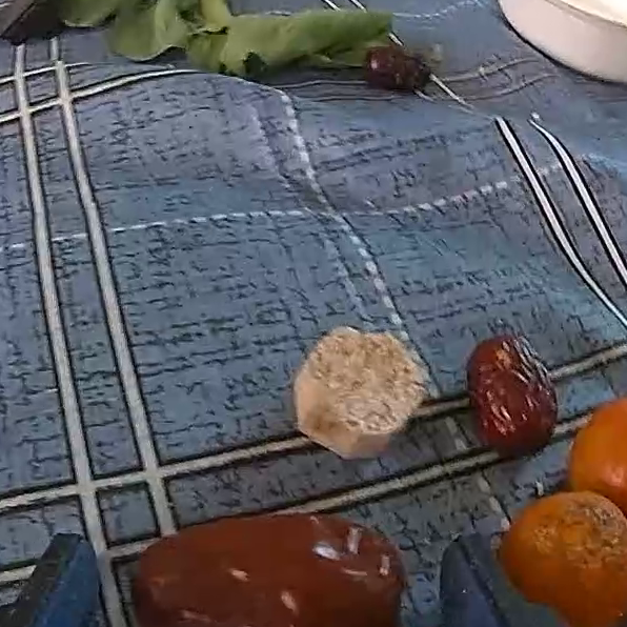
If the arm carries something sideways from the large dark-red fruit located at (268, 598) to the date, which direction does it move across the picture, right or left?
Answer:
right
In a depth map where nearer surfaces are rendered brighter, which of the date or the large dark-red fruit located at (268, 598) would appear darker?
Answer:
the date
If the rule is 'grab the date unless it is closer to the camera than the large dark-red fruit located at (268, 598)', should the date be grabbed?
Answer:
yes
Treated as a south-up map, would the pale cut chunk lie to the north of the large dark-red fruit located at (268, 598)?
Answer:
no
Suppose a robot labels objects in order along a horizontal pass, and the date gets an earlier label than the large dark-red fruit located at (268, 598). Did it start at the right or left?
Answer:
right
